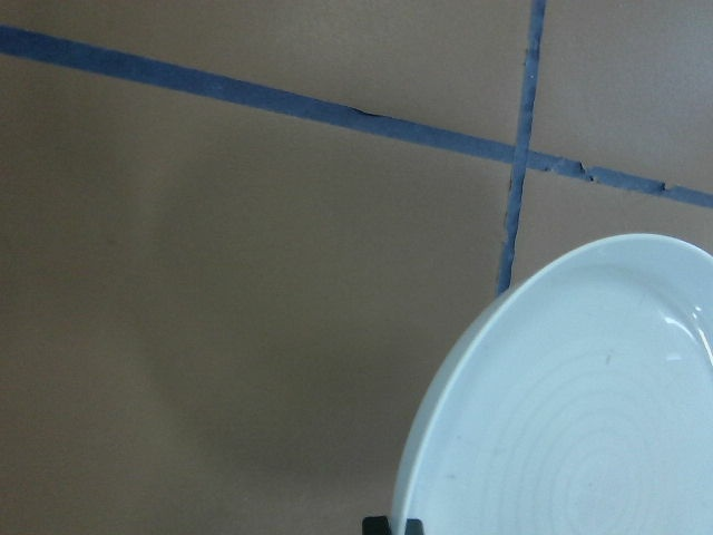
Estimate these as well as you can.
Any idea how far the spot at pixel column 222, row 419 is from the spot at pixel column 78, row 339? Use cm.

approx 6.7 cm

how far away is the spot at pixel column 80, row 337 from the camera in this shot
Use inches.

Roughly 7.8 in.

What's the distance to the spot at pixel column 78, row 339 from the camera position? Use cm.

19.7 cm from the camera.

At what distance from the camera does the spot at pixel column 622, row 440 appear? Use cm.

About 20.1 cm.

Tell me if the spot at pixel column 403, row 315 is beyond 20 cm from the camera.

yes

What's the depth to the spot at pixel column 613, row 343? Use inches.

Estimated at 7.7 in.

